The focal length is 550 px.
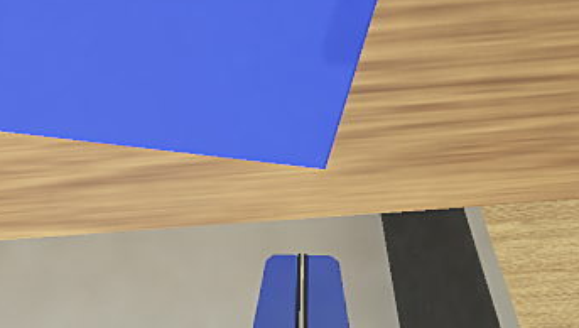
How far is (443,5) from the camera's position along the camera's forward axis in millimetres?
206

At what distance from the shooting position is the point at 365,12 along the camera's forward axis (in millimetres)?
111

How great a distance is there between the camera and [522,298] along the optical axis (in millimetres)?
1637

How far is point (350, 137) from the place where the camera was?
0.818ft

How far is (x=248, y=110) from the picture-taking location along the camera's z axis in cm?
12.7

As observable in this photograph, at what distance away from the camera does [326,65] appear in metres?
0.119
